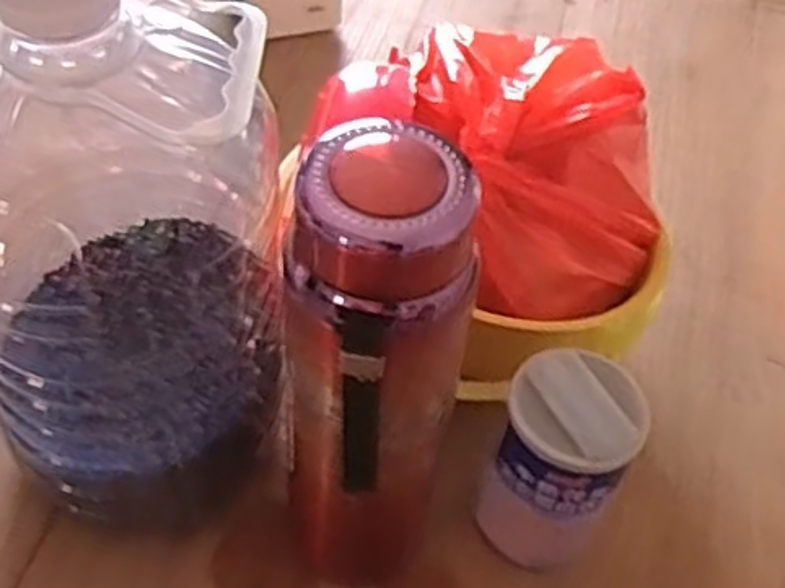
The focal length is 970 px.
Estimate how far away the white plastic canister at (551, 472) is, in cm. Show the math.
Edge pixels: (597, 355), (527, 568)
Real span ≈ 11.8 cm
Span in pixels = √((597 − 527)² + (568 − 355)²) = 224 px
Distance = focal length × real span / span in pixels = 970 × 11.8 / 224 = 51.1 cm
